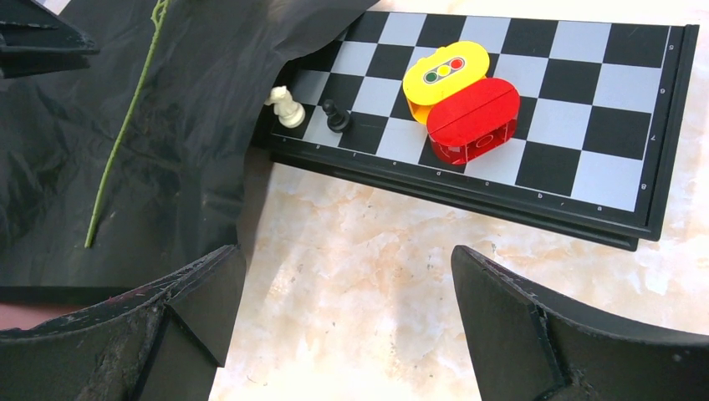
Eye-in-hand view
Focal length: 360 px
Q1. From this vantage point, how far off is point [242, 64]? (Unit: centimetres) A rough figure will do.
A1. 34

Q2. From this vantage point, how far off is the chessboard at pixel [585, 109]? (Unit: centimetres) A rough figure will do.
A2. 25

Q3. From this vantage point, how far off is point [69, 167]? (Unit: centimetres) A rough figure will do.
A3. 47

